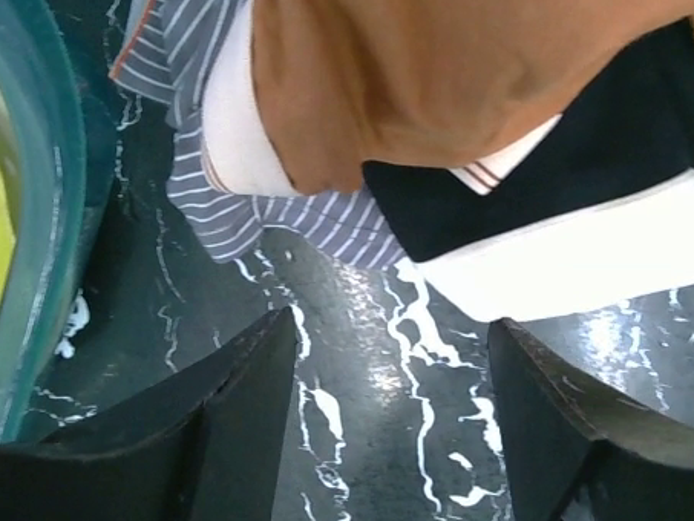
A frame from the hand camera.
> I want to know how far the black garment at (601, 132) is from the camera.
17.6 centimetres.
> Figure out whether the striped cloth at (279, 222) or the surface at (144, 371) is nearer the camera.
The striped cloth at (279, 222).
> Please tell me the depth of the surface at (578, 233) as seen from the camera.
18.5 centimetres.
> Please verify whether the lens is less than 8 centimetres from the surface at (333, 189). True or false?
False.
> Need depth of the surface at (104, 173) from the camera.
24.7 centimetres.
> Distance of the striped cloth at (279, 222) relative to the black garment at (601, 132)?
11.5 centimetres.
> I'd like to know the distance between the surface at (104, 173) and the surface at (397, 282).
12.5 centimetres.
